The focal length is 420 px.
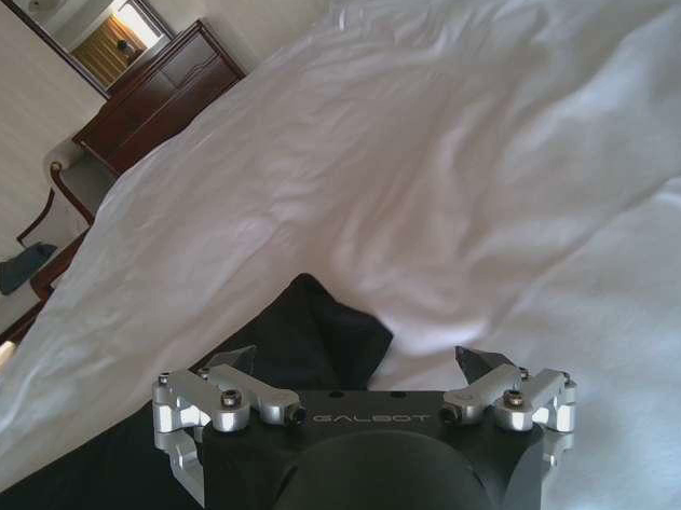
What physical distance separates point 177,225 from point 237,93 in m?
0.720

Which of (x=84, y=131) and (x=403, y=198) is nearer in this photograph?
(x=403, y=198)

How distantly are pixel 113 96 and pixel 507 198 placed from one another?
10.083 feet

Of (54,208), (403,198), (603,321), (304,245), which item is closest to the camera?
(603,321)

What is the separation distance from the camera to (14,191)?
3.235 meters

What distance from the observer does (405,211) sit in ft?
1.057

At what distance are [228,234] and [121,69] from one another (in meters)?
3.119

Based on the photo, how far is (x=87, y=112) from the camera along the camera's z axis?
3.077m

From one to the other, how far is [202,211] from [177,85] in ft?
8.089

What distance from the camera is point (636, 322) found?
0.586 ft

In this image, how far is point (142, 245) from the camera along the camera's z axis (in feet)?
2.377

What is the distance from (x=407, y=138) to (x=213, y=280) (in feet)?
0.883

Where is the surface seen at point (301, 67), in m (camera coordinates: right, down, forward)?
(-0.081, -0.390, 0.877)

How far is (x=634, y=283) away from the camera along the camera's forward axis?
7.41 inches

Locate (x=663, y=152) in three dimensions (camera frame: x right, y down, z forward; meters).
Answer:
(0.168, -0.053, 0.220)

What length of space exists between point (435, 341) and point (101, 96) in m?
3.525

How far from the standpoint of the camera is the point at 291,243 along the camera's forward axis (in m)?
0.442

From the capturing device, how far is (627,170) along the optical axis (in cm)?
22.4

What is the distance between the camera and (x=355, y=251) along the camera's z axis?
0.329m

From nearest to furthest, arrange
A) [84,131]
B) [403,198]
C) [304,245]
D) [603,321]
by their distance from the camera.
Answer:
[603,321] < [403,198] < [304,245] < [84,131]

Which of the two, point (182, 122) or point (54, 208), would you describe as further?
point (54, 208)

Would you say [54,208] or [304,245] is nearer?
[304,245]

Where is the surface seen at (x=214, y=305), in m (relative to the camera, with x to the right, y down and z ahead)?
(-0.137, 0.055, 0.456)
